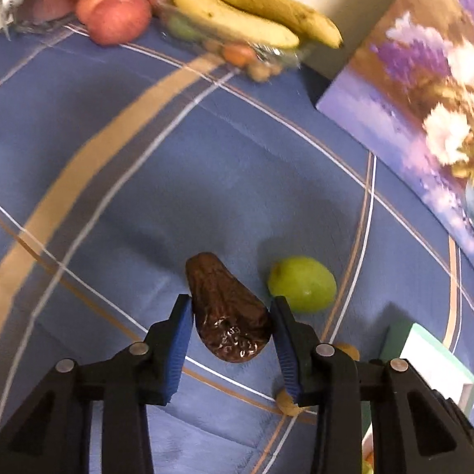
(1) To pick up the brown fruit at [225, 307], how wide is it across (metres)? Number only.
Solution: 0.03
